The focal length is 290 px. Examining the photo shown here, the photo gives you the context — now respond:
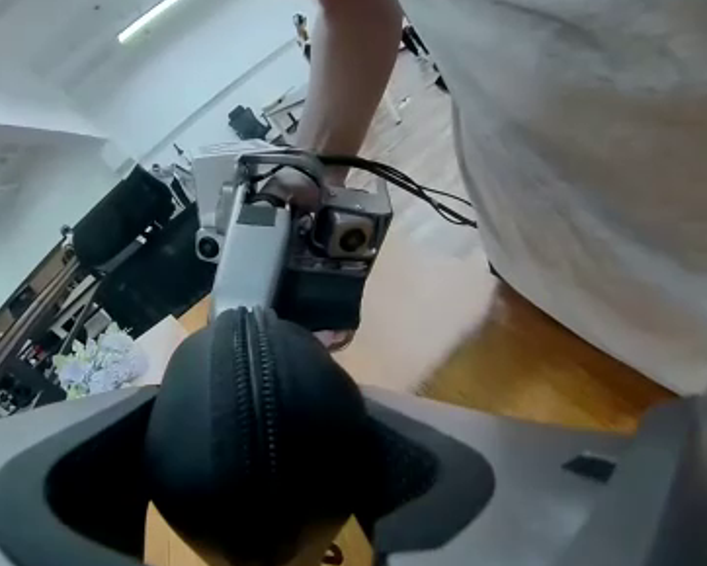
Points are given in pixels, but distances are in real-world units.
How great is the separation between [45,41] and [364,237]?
14.372ft

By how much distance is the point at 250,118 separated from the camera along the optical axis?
3773mm

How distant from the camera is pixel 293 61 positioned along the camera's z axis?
3.762 m

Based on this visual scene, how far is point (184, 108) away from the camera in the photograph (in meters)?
3.312

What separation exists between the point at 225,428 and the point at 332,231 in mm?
149

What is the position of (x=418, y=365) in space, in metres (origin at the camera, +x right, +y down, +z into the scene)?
(0.065, 0.079, 0.299)

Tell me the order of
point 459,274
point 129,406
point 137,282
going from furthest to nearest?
1. point 137,282
2. point 459,274
3. point 129,406

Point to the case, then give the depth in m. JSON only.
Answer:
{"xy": [256, 428], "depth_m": 0.065}

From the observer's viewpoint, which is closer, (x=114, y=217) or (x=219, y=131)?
(x=114, y=217)

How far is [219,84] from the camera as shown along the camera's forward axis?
3.422 metres

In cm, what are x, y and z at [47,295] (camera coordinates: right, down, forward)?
(-128.0, 10.6, 82.8)

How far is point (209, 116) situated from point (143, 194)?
3990 mm

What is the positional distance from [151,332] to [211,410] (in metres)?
0.534

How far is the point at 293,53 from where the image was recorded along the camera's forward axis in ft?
12.188

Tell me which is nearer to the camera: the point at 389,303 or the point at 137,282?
the point at 389,303

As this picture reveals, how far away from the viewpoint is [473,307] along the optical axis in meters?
0.317

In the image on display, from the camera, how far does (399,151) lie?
244.2 cm

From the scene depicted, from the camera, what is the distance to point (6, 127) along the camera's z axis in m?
0.913
